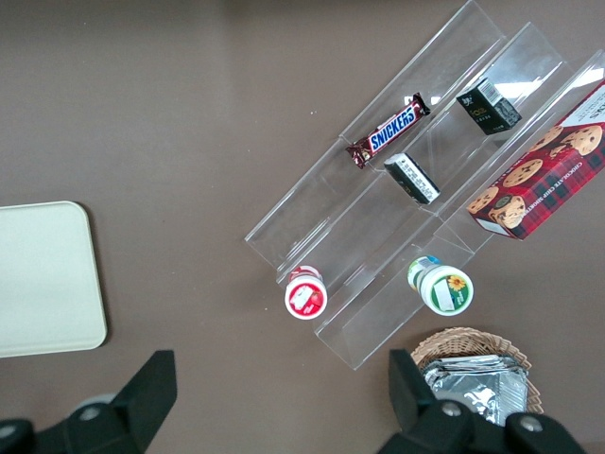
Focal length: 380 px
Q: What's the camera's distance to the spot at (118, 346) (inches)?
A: It's 24.8 in away.
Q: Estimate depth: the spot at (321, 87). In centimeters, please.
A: Looks like 58.5 cm.
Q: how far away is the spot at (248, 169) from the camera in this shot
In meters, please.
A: Looks like 0.597 m.
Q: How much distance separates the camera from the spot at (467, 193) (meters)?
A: The spot at (467, 193) sits about 0.474 m away.
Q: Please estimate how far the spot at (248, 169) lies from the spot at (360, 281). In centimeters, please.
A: Around 25.0 cm, point to point.
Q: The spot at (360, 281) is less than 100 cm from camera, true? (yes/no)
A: yes
